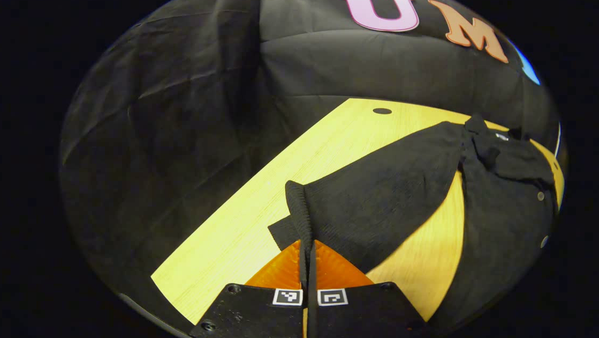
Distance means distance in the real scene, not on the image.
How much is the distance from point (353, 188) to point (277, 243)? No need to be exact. ~11 cm
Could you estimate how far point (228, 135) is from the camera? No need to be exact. ~53 cm
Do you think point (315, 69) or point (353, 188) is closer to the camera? Point (353, 188)
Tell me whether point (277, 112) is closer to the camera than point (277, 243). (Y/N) N
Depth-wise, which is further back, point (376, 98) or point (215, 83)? Point (376, 98)
